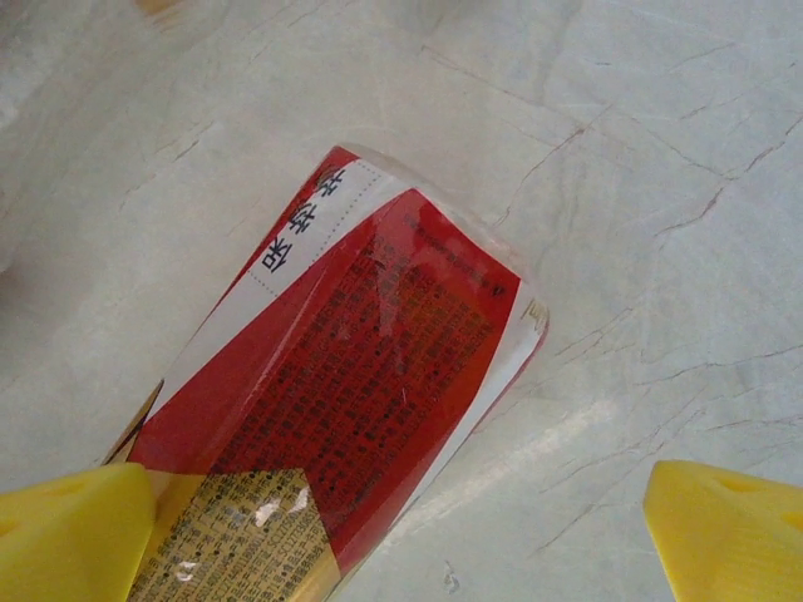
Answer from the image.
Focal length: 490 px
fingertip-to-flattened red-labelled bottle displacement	left by 0.7 centimeters, up by 1.3 centimeters and forward by 0.9 centimeters
